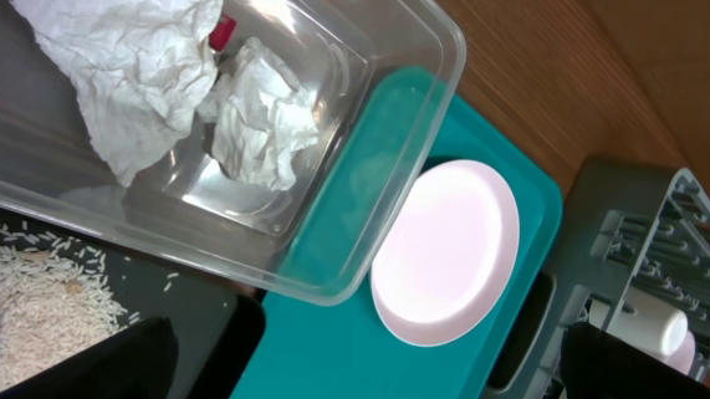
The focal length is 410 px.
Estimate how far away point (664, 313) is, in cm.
46.7
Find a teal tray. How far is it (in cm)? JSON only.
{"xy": [332, 367], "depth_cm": 36.9}
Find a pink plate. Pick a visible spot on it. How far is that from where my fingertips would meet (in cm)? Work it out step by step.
Where the fingertips would meet: at (365, 337), depth ≈ 9.5 cm
Pink plate: at (445, 260), depth ≈ 41.9 cm
Ahead = object depth − fingertip depth = 41.9 − 9.5 = 32.4 cm
Right of the fingertips ≈ 7.9 cm
Down from the fingertips ≈ 3.5 cm
Distance = √(ahead² + right² + down²) = √(32.4² + 7.9² + 3.5²) = 33.5 cm
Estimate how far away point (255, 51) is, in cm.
25.4
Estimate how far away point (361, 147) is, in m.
0.32
